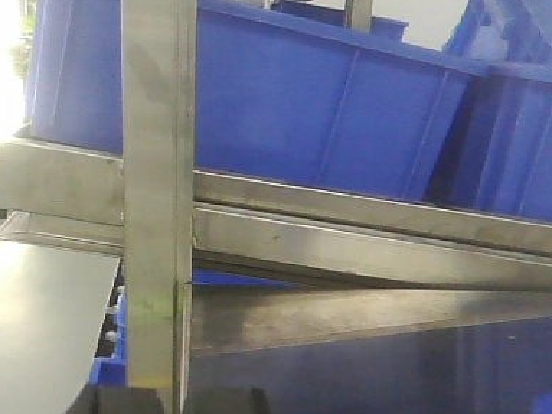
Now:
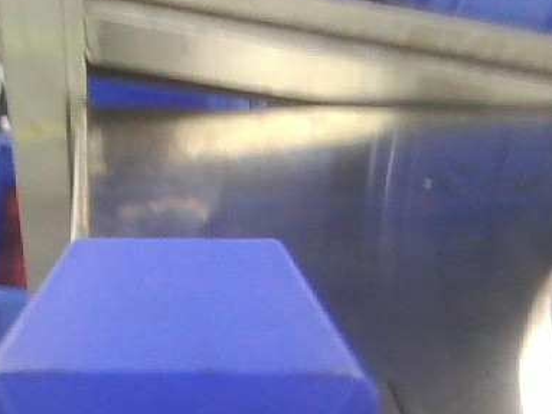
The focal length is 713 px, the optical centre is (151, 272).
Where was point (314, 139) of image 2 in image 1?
[399, 311]
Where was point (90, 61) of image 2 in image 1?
[196, 250]
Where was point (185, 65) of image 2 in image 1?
[279, 253]
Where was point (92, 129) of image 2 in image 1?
[199, 303]
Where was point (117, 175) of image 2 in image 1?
[223, 331]
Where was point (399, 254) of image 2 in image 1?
[493, 387]
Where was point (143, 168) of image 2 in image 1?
[245, 327]
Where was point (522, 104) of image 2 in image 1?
out of view
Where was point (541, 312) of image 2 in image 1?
out of view
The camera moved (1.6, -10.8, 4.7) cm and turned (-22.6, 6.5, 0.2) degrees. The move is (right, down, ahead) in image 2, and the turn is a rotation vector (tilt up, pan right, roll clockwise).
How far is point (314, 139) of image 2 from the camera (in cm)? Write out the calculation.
Same point in image 1: (399, 311)
Lens distortion: small
With the camera's turn undone = (399, 311) rotated by (22.6, -6.5, -0.2) degrees = (322, 22)
Parallax in y = 22 - 139 = -117 px
Pixels from centre = 22 - 272 = -250 px
Depth = (focal length * move down - pixels from centre * move ahead) / parallax = (713 * (-10.8) - (-250) * 4.7) / (-117) = (-7700.4 - (-1175)) / (-117) = -6525.4 / (-117) = 55.8 cm
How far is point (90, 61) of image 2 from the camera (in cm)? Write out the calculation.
Same point in image 1: (196, 250)
Lens distortion: small
With the camera's turn undone = (196, 250) rotated by (22.6, -6.5, -0.2) degrees = (114, -51)
Parallax in y = -51 - 61 = -112 px
Pixels from centre = -51 - 272 = -323 px
Depth = (focal length * move down - pixels from centre * move ahead) / parallax = (713 * (-10.8) - (-323) * 4.7) / (-112) = (-7700.4 - (-1518.1)) / (-112) = -6182.3 / (-112) = 55.2 cm
